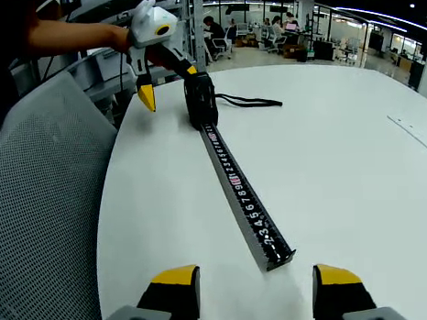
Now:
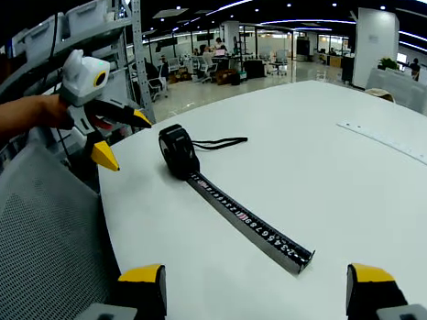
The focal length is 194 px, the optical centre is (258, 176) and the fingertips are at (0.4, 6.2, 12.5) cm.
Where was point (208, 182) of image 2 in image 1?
[218, 136]
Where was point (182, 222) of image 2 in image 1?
[176, 170]
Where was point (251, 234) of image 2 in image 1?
[234, 203]
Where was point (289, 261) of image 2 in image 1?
[260, 252]
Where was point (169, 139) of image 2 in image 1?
[190, 84]
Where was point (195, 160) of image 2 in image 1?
[214, 111]
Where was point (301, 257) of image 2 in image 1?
[277, 251]
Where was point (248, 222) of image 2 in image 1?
[238, 188]
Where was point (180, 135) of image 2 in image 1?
[203, 82]
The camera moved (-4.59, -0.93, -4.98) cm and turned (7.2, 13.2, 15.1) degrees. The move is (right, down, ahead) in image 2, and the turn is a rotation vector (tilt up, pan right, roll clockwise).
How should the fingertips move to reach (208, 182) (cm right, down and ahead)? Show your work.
In image 1: (218, 136)
Lens distortion: small
Without the rotation = (218, 136) rotated by (-7.2, -13.2, -15.1) degrees = (163, 177)
Disparity in x = 163 − 208 = -45 px
Pixels from centre = 163 − 258 = -95 px
Depth = (focal length × move right − pixels from centre × move ahead) ÷ disparity = (194 × (-4.59) − (-95) × (-4.98)) ÷ (-45) = (-890.46 − 473.1) ÷ (-45) = -1363.56 ÷ (-45) = 30.3 cm
Right of the camera = (x − centre x) × depth ÷ focal length = (208 − 258) × 30.3 ÷ 194 = -7.8 cm
Down from the camera = (y − centre y) × depth ÷ focal length = (182 − 176) × 30.3 ÷ 194 = 0.9 cm
From the fingertips = (right, down, depth) − fingertips = (-7.8, 0.9, 30.3) − (0.4, 6.2, 12.5) = (-8.2, -5.3, 17.8) cm
Would the fingertips close on that exact spot? no
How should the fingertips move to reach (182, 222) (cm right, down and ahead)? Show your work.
In image 1: (176, 170)
Lens distortion: small
Without the rotation = (176, 170) rotated by (-7.2, -13.2, -15.1) degrees = (121, 227)
Disparity in x = 121 − 182 = -61 px
Pixels from centre = 121 − 258 = -137 px
Depth = (focal length × move right − pixels from centre × move ahead) ÷ disparity = (194 × (-4.59) − (-137) × (-4.98)) ÷ (-61) = (-890.46 − 682.26) ÷ (-61) = -1572.72 ÷ (-61) = 25.8 cm
Right of the camera ≈ -10.8 cm
Down from the camera ≈ 6.5 cm
From the fingertips = (right, down, depth) − fingertips = (-10.8, 6.5, 25.8) − (0.4, 6.2, 12.5) = (-11.2, 0.3, 13.3) cm
Would the fingertips close on that exact spot? no
